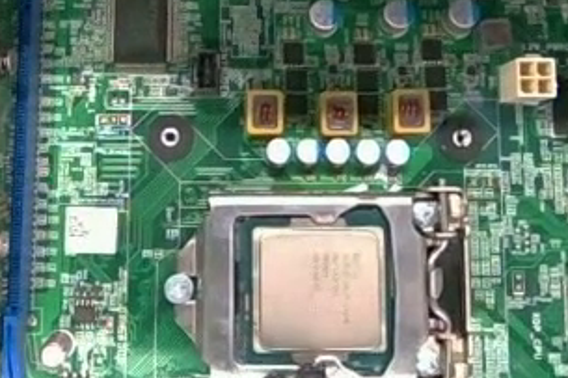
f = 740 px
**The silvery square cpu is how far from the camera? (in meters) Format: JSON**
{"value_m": 0.178}

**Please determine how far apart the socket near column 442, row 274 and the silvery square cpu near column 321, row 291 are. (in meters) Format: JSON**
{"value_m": 0.031}

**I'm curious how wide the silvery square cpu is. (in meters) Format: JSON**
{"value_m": 0.032}

